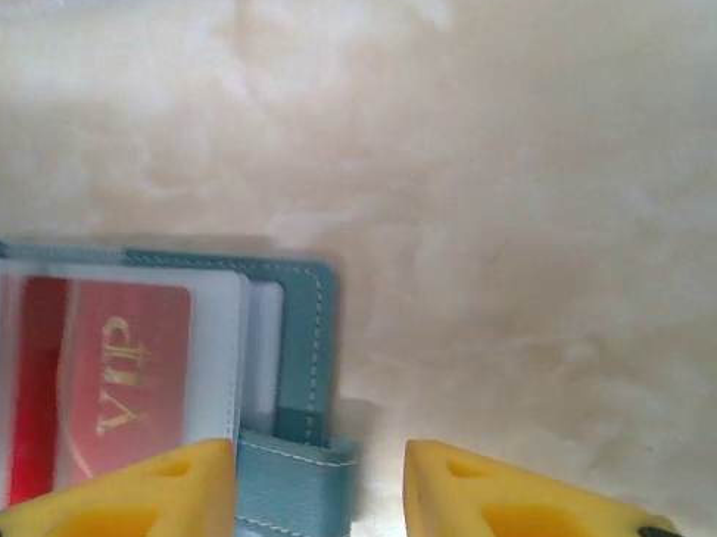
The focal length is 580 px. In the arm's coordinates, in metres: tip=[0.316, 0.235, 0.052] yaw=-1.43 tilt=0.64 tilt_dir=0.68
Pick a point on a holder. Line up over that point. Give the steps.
Holder: pixel (314, 333)
Going straight down, the gripper lands at: (386, 417)
Error right in the picture ~ -0.015 m
Error up in the picture ~ 0.019 m
Picture right, in the arm's axes = (cos(yaw), sin(yaw)) = (cos(-1.43), sin(-1.43)) = (0.140, -0.990)
Picture up, in the arm's axes = (-sin(yaw), cos(yaw)) = (0.990, 0.140)
Move = error right * picture right + error up * picture up = -0.015 * (0.140, -0.990) + 0.019 * (0.990, 0.140) = (0.017, 0.018) m
New position = tip + move = (0.316, 0.235) + (0.017, 0.018) = (0.333, 0.253) m
Distance to move = sqrt(0.017**2 + 0.018**2) = 0.025 m
Lined up before the move (within 0.02 m)? 0.025 >= 0.02, so no
